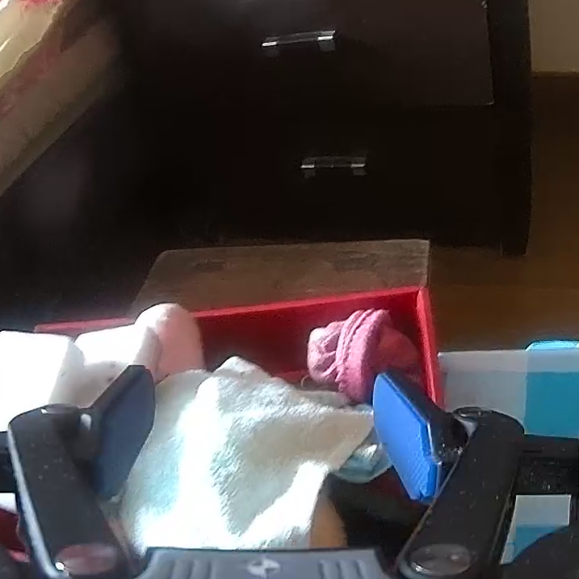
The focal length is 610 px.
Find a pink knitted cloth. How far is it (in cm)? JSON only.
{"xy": [349, 352], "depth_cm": 33.7}
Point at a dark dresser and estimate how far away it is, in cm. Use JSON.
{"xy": [331, 68], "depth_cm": 69.7}
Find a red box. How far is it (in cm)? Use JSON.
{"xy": [268, 334], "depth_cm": 38.7}
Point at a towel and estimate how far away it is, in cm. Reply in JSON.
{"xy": [237, 458], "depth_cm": 24.2}
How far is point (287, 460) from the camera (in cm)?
24.6
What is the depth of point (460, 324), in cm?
72.7
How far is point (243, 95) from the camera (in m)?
0.767
